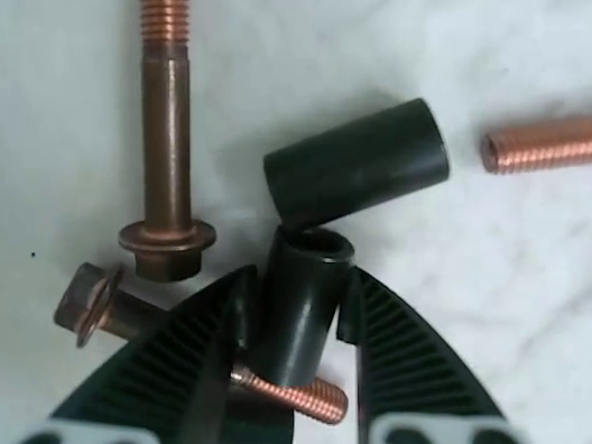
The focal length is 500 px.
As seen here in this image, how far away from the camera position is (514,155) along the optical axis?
11.7 cm

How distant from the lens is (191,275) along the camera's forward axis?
0.415 ft

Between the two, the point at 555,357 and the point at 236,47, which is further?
the point at 555,357

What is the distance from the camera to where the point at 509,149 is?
0.384ft

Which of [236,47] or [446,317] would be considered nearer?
[236,47]

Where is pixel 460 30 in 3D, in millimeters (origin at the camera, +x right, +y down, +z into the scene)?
(37, -43, 115)

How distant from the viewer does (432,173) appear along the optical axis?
0.114 metres

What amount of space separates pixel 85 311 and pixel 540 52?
12.6 centimetres

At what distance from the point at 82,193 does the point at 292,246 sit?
5.7 centimetres

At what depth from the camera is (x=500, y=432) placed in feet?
0.261

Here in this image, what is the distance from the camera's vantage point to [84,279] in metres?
0.129

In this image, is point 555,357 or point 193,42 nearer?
point 193,42

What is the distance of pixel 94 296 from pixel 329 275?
0.196 ft

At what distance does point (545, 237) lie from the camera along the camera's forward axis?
0.131 m

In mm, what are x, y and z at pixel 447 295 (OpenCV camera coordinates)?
(41, 20, 139)

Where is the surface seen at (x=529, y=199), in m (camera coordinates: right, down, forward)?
(0.058, -0.006, 0.128)

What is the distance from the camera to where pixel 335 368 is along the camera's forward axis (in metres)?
0.150

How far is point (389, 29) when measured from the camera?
4.54 inches

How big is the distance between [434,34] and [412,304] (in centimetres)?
7.0

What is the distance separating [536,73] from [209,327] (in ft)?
0.308

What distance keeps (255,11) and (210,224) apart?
0.178ft
